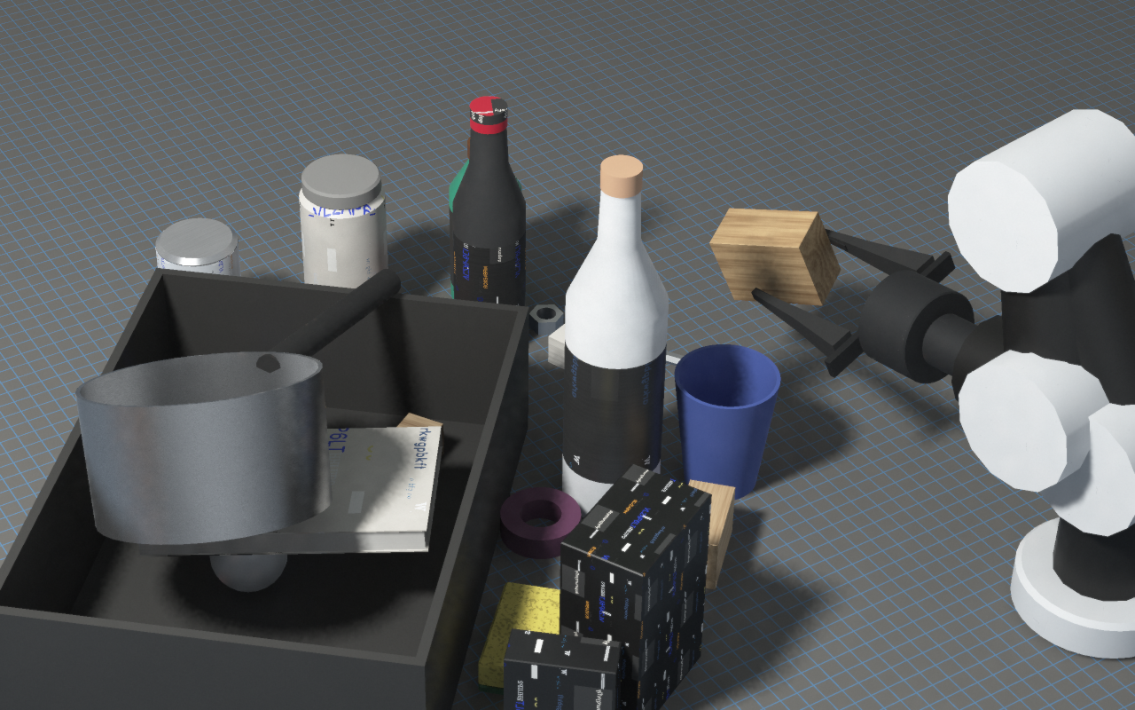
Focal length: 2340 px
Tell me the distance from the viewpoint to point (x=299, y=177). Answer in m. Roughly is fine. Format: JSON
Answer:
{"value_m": 2.2}
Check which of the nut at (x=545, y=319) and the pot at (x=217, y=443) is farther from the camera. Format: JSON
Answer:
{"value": "nut"}
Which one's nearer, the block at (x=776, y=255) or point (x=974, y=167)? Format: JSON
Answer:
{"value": "point (x=974, y=167)"}
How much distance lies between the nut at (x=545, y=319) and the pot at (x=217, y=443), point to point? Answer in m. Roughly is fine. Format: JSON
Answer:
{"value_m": 0.5}
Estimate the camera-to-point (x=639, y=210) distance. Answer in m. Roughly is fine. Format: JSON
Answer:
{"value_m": 1.7}
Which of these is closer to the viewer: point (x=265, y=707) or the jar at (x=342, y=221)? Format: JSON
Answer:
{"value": "point (x=265, y=707)"}
